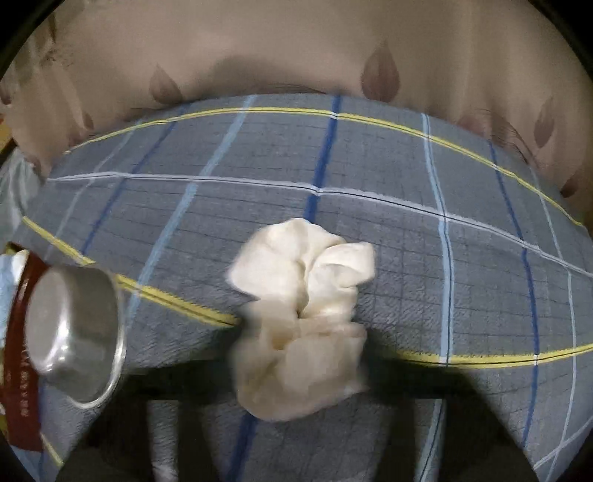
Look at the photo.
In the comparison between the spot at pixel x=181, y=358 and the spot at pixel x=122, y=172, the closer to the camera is the spot at pixel x=181, y=358.
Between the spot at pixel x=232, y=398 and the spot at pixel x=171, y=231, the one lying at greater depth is the spot at pixel x=171, y=231.
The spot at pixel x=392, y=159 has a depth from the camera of 0.18 m.
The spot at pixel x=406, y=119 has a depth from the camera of 0.20 m.
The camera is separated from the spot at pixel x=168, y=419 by 0.09 m.
